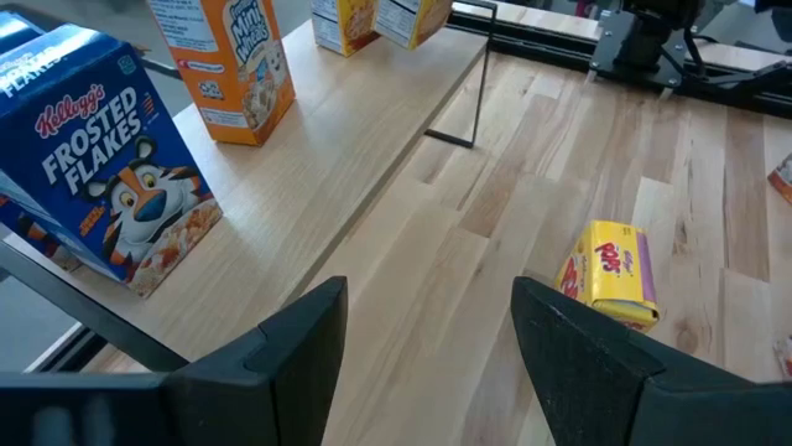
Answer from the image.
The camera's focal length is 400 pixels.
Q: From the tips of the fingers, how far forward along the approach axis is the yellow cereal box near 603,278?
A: 0.137 m
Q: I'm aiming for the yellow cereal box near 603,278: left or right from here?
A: Right
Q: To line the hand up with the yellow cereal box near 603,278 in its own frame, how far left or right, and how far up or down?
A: Right by 0.123 m / down by 0.065 m
